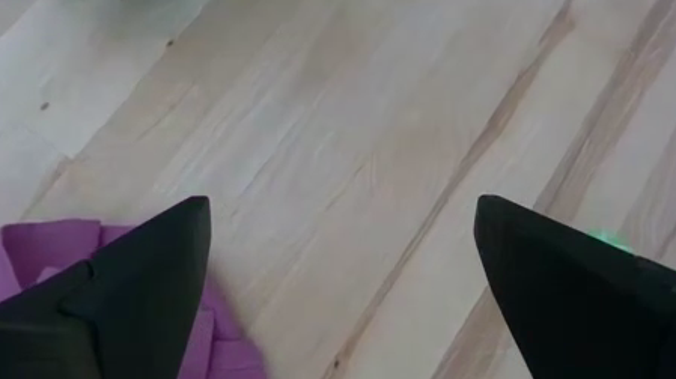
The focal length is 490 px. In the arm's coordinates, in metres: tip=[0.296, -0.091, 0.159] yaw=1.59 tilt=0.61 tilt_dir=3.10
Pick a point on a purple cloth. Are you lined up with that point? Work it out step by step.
Purple cloth: pixel (219, 355)
Spot straight below the gripper: (310, 249)
Offset right in the picture: about -0.048 m
Offset up in the picture: about -0.052 m
Picture right, in the arm's axes = (cos(yaw), sin(yaw)) = (cos(1.59), sin(1.59)) = (-0.019, 1.000)
Picture up, in the arm's axes = (-sin(yaw), cos(yaw)) = (-1.000, -0.019)
Move = offset right * picture right + offset up * picture up = -0.048 * (-0.019, 1.000) + (-0.052) * (-1.000, -0.019) = (0.053, -0.047) m
New position = tip + move = (0.296, -0.091) + (0.053, -0.047) = (0.349, -0.138) m
Distance to move = sqrt(0.053^2 + (-0.047)^2) = 0.071 m
Lined up (within 0.02 m)? 0.071 >= 0.02, so no
